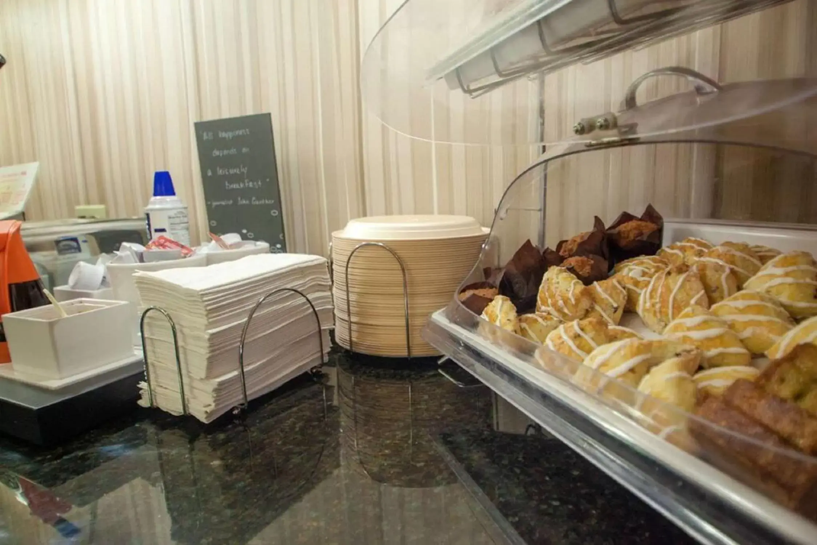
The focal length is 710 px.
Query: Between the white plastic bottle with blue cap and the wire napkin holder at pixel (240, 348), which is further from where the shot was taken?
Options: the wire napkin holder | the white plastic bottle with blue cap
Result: the white plastic bottle with blue cap
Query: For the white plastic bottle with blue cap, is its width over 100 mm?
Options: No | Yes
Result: No
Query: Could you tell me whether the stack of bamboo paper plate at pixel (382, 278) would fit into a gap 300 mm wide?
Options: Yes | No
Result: Yes
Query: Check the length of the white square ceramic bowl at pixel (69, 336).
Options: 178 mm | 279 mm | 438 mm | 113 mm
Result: 113 mm
